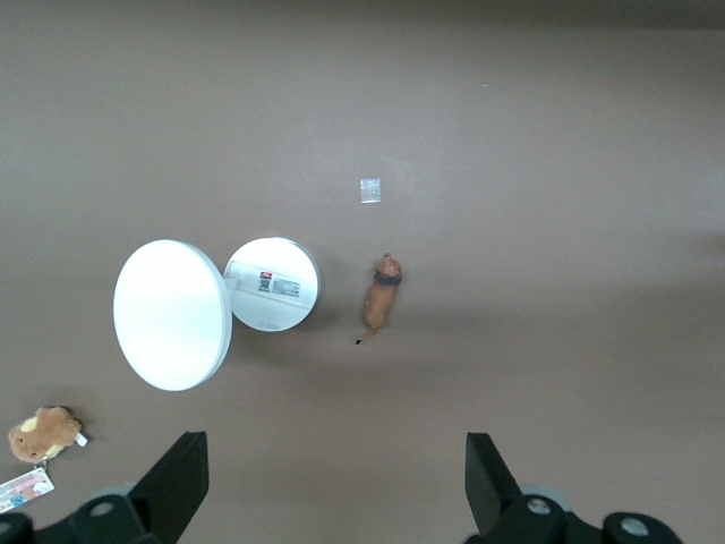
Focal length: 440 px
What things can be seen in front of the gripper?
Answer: White object with two round parts, small brown animal figure, brown plush with tag, small shiny square
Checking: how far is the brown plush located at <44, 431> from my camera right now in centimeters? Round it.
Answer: roughly 57cm
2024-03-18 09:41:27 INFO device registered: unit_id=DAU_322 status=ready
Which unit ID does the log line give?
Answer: The unit ID in the log line is DAU_322.
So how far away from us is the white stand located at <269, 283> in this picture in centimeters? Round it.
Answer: roughly 55cm
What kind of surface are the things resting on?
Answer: A plain, smooth greyish-beige surface
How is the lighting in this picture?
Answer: The lighting is rather dim and uneven, with soft shadows on the surface.
